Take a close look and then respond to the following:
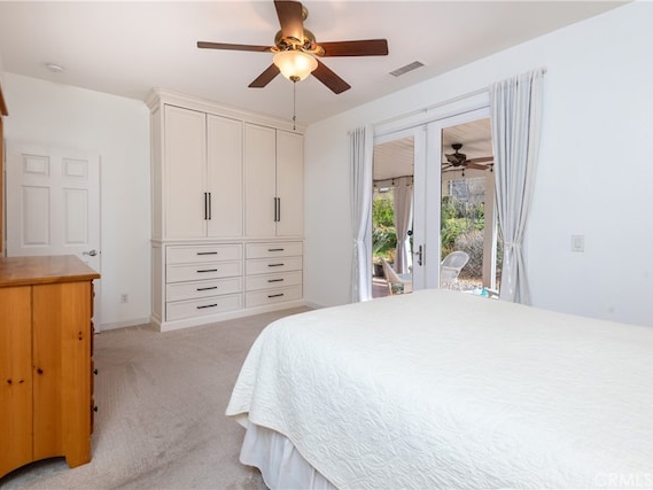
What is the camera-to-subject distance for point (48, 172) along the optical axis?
3566 millimetres

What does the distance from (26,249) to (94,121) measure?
150cm

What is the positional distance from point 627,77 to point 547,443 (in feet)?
8.74

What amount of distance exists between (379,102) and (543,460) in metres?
3.92

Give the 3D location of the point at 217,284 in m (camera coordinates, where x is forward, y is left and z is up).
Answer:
(4.33, 1.34, -0.48)

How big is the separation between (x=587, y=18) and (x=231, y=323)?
170 inches

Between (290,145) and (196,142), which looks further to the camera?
(290,145)

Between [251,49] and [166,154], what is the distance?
206cm

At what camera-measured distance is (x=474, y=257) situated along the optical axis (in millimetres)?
3242

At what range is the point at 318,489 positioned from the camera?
4.10 feet

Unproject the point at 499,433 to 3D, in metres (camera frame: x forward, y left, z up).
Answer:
(0.78, -0.38, -0.42)

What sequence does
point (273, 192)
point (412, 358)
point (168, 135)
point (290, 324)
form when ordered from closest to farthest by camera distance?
point (412, 358) → point (290, 324) → point (168, 135) → point (273, 192)

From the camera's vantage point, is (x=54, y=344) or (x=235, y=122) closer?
(x=54, y=344)

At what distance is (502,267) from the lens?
9.62 feet

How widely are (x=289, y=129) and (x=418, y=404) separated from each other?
459 cm

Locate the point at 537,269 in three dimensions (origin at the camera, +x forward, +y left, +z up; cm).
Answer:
(275, -166, -19)

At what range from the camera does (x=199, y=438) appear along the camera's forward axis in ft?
6.42

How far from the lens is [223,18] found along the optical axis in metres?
2.47

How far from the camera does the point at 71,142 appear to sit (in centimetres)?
370

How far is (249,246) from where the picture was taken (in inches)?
181

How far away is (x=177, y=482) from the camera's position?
1.62 meters

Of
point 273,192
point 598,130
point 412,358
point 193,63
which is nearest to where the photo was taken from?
point 412,358
